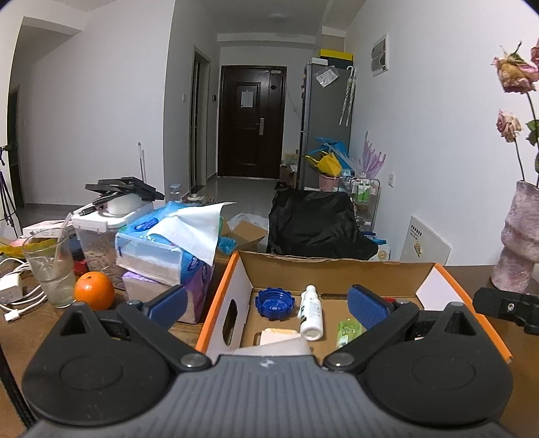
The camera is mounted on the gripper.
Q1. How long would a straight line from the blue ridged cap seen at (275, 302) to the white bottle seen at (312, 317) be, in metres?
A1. Around 0.060 m.

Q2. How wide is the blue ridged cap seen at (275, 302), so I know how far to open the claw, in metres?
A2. I'd estimate 0.054 m.

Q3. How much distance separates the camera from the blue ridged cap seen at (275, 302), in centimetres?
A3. Roughly 33.7 cm from the viewpoint.

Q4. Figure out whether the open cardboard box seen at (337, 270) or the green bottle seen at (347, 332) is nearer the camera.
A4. The green bottle is in front.

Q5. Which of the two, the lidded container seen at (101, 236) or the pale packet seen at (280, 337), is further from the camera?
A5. The lidded container, I'd say.

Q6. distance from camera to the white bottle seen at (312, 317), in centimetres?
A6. It's roughly 30.0 cm from the lens.

